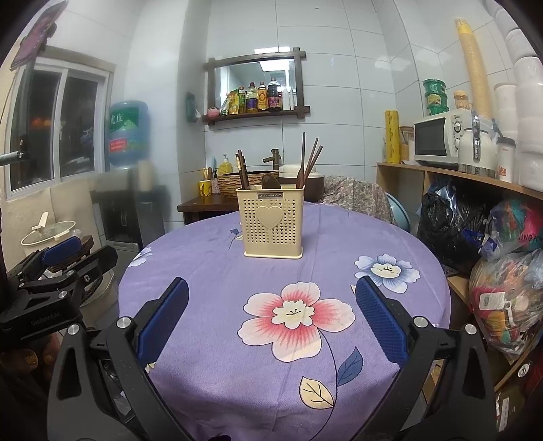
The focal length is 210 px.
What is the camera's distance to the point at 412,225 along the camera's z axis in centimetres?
114.1

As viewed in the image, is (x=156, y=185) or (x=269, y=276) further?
(x=156, y=185)

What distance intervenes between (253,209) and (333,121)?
120.3 centimetres

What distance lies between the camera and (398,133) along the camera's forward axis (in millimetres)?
1084

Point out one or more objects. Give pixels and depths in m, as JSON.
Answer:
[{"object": "brown spoon", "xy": [270, 181], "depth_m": 0.418}, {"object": "cream perforated utensil holder", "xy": [273, 222], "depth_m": 0.434}]

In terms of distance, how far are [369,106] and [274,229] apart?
1.361 m

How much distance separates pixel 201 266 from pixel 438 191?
925mm

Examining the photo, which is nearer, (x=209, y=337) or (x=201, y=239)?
(x=209, y=337)

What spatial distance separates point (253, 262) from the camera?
1.456 ft

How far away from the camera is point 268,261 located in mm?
444

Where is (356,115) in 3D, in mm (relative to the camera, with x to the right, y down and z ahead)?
(609, -743, 1281)

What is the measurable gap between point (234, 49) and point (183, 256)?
1.609 metres

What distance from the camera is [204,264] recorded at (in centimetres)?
43.8

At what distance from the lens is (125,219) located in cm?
96.7

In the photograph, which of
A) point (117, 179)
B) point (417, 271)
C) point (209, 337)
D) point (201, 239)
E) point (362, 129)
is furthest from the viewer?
point (362, 129)

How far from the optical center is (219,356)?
207mm

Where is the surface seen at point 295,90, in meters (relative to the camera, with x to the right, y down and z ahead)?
(0.167, -0.905, 1.270)

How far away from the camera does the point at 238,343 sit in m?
0.229
